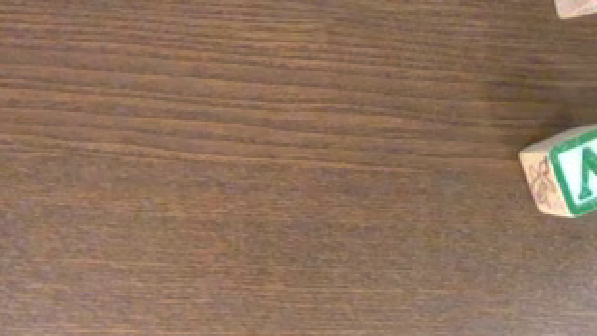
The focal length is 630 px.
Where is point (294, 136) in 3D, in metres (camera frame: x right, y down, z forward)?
(-0.001, -0.013, 0.272)

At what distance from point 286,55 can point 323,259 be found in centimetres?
8.9

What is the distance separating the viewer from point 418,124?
27.3cm

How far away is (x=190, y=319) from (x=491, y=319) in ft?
0.43

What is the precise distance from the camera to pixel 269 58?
272mm

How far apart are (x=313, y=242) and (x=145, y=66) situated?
0.339 ft

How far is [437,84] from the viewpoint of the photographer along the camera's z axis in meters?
0.27

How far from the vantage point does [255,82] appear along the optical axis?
0.27 m

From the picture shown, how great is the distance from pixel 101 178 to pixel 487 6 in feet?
0.60

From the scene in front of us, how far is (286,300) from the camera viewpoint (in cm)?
27.0

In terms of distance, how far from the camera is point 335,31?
0.897 feet

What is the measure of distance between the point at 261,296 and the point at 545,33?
0.17 meters

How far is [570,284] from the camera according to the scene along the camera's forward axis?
273 millimetres

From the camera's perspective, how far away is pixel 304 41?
10.74 inches

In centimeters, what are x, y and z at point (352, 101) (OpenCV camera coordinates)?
(2.4, -2.8, 27.3)

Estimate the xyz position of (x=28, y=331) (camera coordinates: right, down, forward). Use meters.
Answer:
(-0.115, 0.070, 0.267)

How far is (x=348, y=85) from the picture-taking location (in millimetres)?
273

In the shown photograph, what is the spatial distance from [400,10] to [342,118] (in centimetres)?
5.3
